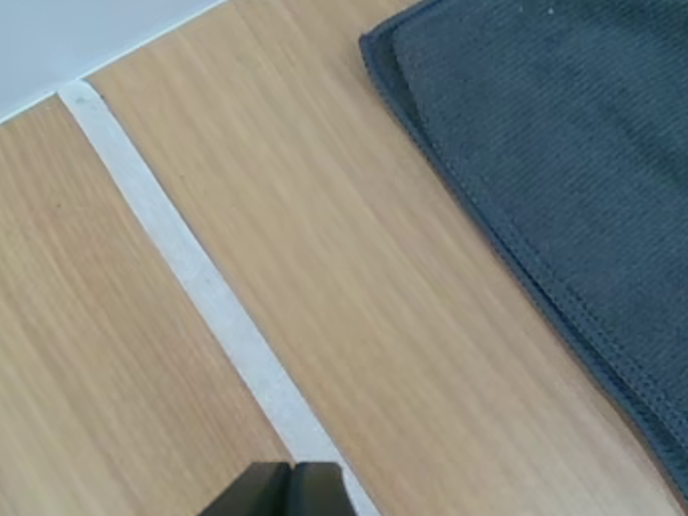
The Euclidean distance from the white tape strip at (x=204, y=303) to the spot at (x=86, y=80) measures 86 mm.
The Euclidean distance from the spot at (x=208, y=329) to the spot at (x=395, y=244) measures 63 mm.
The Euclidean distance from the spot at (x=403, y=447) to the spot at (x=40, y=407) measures 108 mm.
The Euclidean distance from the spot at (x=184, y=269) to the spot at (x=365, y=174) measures 64 mm.
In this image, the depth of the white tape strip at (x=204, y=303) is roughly 239 mm.
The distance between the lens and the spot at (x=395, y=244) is 244 mm.
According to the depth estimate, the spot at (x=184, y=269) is 242 mm from the camera.
